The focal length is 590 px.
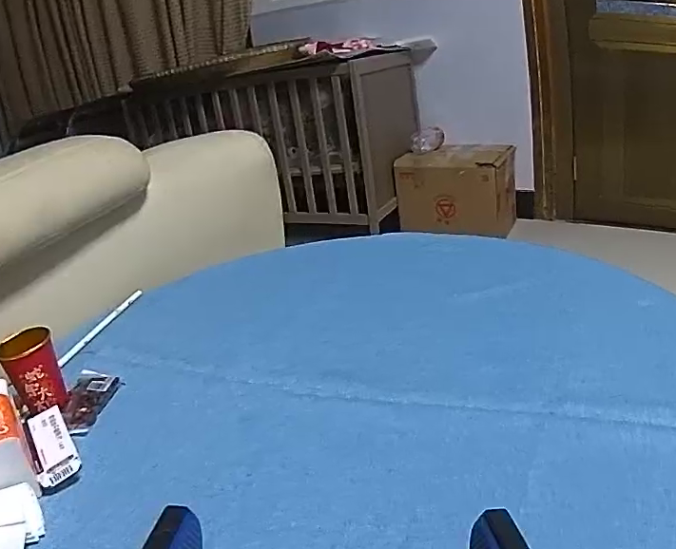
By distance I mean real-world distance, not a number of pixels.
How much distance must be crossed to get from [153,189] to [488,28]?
206.4cm

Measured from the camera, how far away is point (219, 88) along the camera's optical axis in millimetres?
2347

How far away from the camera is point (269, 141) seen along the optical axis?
2.386m

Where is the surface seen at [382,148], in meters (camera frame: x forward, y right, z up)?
(2.398, 0.185, 0.527)

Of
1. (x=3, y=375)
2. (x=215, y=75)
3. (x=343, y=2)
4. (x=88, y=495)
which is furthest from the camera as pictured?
(x=343, y=2)

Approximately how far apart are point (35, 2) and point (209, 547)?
3982 millimetres

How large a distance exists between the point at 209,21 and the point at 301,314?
2.791 meters

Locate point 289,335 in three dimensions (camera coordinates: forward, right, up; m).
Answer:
(0.655, -0.055, -0.069)

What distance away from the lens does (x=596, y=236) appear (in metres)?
2.434

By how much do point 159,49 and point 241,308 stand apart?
2903 mm

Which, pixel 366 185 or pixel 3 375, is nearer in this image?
pixel 3 375

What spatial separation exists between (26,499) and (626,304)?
649 millimetres

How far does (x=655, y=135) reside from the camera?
2325mm

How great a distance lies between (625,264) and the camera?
2.156 meters

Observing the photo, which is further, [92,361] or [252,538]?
[92,361]

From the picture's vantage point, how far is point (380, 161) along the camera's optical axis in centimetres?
238.8

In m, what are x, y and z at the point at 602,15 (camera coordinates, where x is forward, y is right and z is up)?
(2.220, 1.146, 1.182)

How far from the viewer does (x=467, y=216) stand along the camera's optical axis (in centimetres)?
239.0

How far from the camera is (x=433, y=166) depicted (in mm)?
2364

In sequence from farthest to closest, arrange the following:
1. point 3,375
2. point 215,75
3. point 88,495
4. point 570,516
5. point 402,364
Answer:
point 215,75
point 3,375
point 402,364
point 88,495
point 570,516

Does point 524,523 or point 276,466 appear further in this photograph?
point 276,466

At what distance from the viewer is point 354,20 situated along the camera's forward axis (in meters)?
2.682

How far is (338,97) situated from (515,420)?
189.8cm
